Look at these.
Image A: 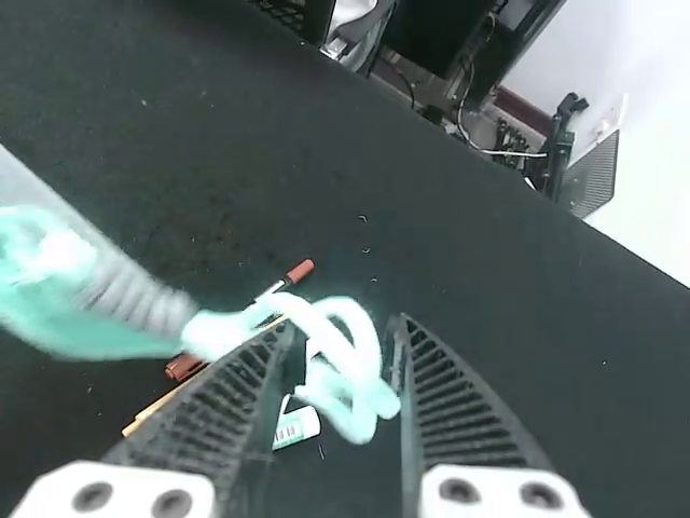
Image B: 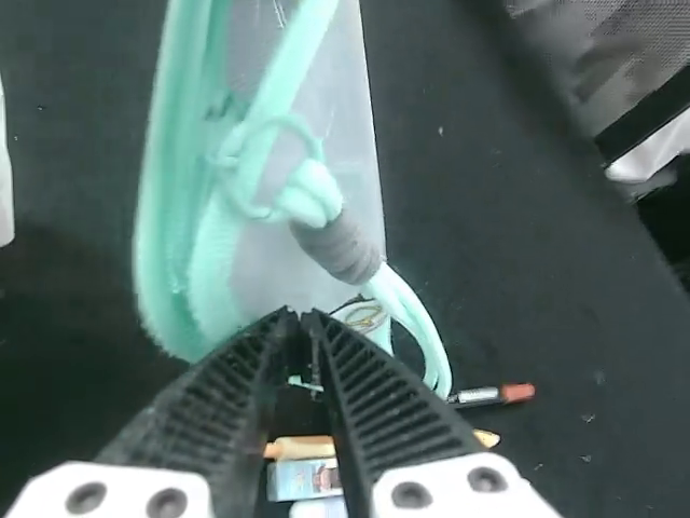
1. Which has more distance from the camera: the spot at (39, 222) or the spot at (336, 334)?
spot at (39, 222)
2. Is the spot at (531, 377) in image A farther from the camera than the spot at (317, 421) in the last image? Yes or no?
Yes.
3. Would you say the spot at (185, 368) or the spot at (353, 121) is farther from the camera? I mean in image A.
spot at (353, 121)
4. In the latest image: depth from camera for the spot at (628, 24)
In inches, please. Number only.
22.0
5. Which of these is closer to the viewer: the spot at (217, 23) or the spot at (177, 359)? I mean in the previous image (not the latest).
spot at (177, 359)
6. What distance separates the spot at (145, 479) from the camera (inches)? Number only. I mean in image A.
3.0
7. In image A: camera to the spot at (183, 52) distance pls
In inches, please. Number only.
18.9
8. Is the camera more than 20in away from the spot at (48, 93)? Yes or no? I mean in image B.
No.
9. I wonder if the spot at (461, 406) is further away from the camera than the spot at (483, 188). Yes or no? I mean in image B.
No.
